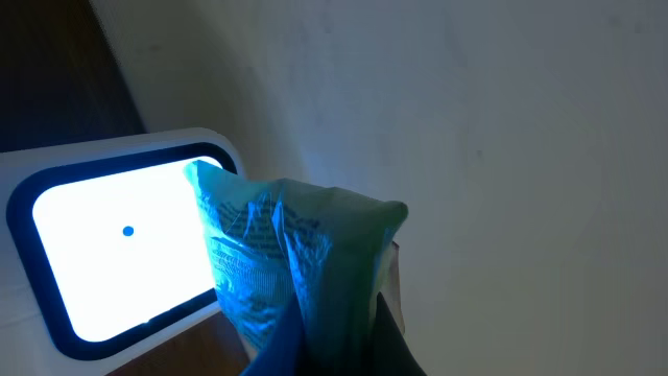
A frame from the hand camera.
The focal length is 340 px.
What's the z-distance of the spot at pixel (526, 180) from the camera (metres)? The camera is 0.151m from the spot at pixel (526, 180).
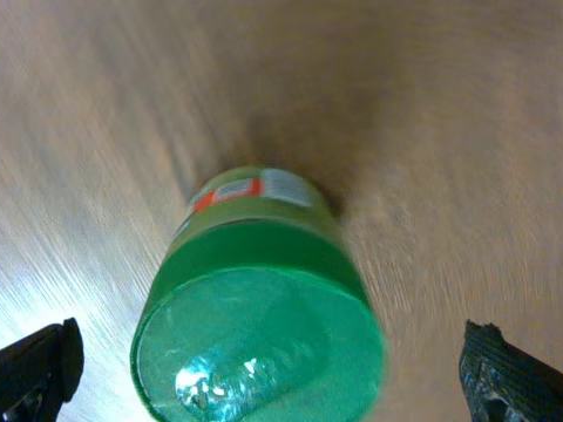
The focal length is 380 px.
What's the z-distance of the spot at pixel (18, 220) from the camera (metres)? The camera is 0.162m from the spot at pixel (18, 220).
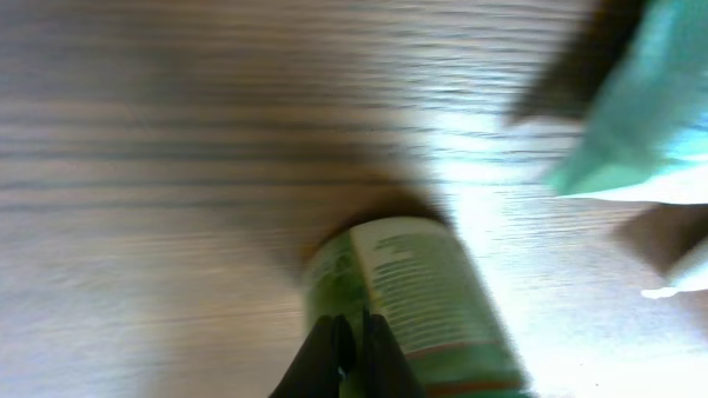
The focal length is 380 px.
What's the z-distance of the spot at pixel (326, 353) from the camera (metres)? The camera is 0.071m from the spot at pixel (326, 353).
